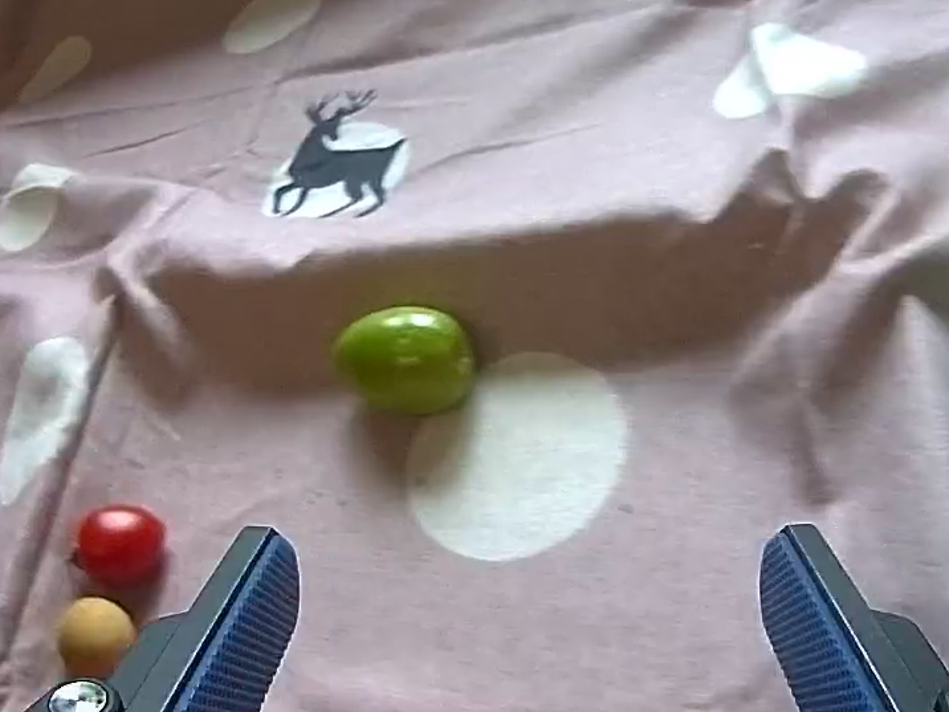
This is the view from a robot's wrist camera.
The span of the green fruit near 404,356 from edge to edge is 4 cm.
